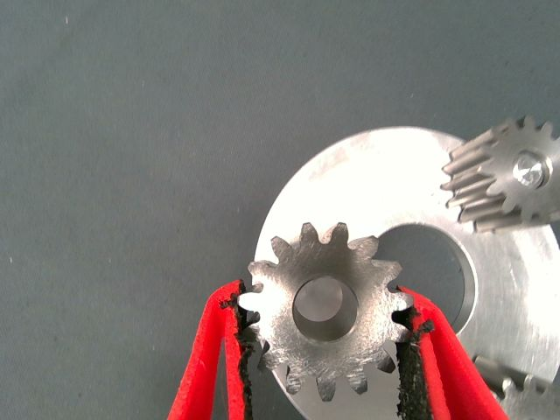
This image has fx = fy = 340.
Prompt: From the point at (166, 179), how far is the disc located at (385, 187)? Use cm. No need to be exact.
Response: 9

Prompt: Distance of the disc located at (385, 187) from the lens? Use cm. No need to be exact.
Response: 14

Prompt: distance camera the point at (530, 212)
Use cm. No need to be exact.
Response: 12

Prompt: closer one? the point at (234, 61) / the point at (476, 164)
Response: point at (476, 164)

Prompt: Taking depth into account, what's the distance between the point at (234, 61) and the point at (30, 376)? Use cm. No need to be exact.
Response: 15

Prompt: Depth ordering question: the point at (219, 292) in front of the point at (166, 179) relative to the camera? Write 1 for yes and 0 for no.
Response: 1

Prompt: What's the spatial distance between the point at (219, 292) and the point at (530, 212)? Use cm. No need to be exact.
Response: 11

